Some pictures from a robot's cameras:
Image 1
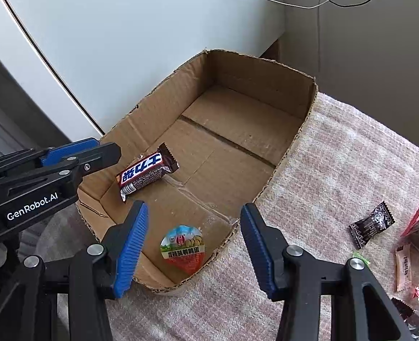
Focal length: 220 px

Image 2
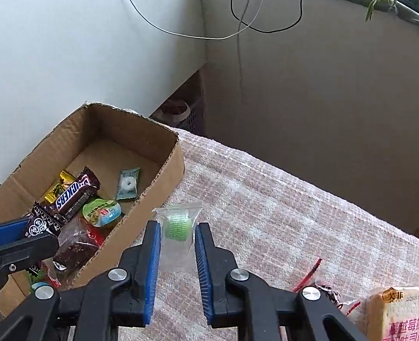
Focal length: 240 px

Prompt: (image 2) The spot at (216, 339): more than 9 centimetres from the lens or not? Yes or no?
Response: Yes

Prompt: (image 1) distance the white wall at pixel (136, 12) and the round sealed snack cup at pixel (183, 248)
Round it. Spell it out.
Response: Twenty-nine centimetres

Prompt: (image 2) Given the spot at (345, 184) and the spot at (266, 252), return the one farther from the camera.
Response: The spot at (345, 184)

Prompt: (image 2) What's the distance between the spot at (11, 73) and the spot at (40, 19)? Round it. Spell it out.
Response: Eight centimetres

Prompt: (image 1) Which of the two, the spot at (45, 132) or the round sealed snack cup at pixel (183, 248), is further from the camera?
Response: The spot at (45, 132)

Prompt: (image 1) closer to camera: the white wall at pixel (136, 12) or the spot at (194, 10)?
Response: The white wall at pixel (136, 12)

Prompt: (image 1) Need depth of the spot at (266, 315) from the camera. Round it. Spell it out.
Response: Seventeen centimetres

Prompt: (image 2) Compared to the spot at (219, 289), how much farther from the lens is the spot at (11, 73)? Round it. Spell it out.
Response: Fourteen centimetres

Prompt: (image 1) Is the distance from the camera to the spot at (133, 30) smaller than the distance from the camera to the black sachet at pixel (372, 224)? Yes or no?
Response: No

